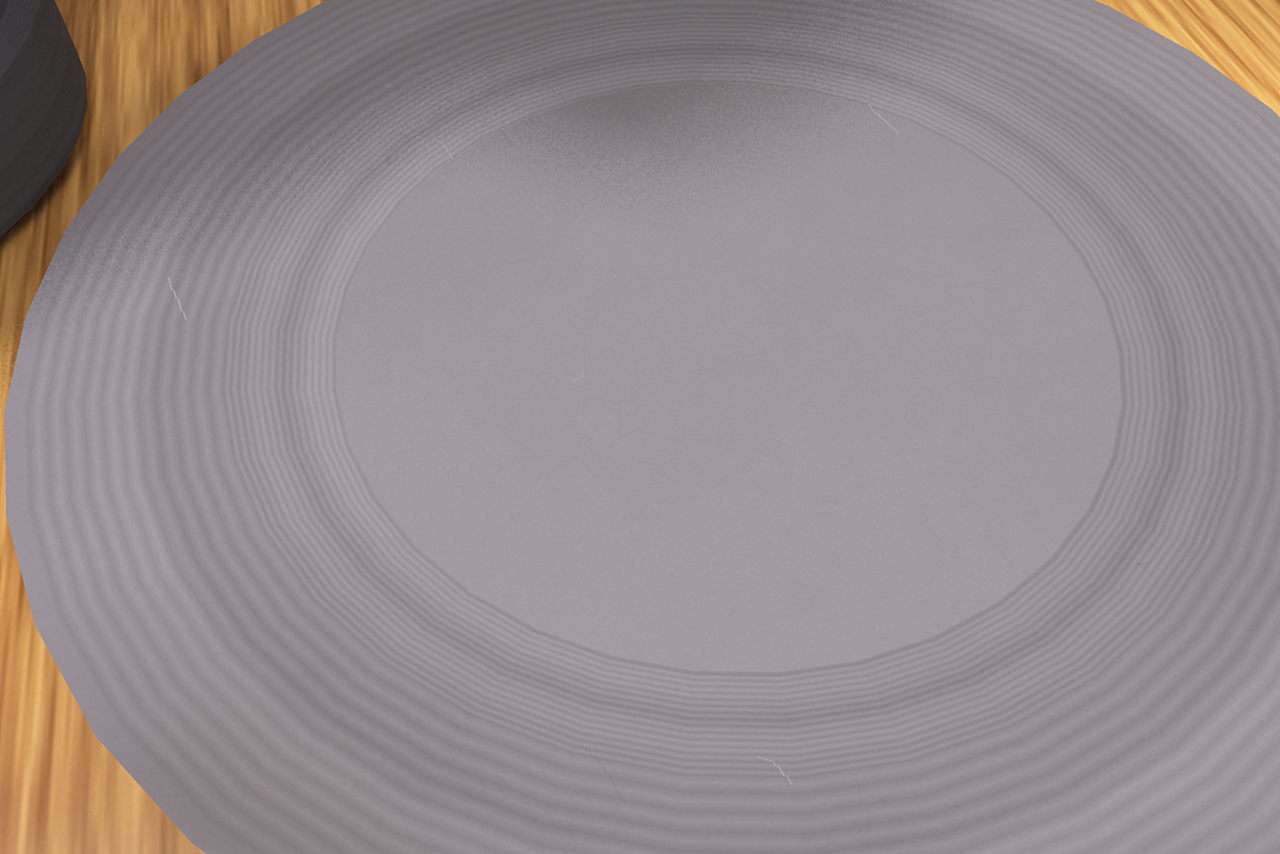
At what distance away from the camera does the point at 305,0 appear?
30.8 cm

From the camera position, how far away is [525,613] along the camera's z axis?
194 millimetres

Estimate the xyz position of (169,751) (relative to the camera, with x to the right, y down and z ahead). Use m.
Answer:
(-0.067, 0.046, 0.169)

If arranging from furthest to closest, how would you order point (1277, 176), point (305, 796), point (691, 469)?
1. point (1277, 176)
2. point (691, 469)
3. point (305, 796)

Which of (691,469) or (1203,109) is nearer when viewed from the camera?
(691,469)

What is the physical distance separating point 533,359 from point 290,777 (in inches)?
3.58

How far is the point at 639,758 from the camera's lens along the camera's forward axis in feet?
0.568

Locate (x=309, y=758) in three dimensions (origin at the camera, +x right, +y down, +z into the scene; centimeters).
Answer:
(-4.7, 4.8, 17.0)

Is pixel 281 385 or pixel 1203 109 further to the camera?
pixel 1203 109

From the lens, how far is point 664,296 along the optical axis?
0.779 feet

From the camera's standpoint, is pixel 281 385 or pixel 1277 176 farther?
pixel 1277 176

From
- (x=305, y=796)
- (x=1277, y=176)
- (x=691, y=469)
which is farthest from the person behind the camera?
(x=1277, y=176)

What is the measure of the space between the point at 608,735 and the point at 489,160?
0.456ft

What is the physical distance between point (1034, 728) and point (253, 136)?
19.5 centimetres

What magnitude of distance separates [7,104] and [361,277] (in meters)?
0.080

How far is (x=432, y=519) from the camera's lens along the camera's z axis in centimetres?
20.5

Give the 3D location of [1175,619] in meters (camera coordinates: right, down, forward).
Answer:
(0.084, 0.030, 0.186)

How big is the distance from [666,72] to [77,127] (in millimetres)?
135

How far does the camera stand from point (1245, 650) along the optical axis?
0.181 meters

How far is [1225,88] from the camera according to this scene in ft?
0.860

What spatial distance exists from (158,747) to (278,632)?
0.078 feet

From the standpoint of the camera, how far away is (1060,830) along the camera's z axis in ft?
0.539

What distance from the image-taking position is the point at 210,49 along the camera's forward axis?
29.5 centimetres
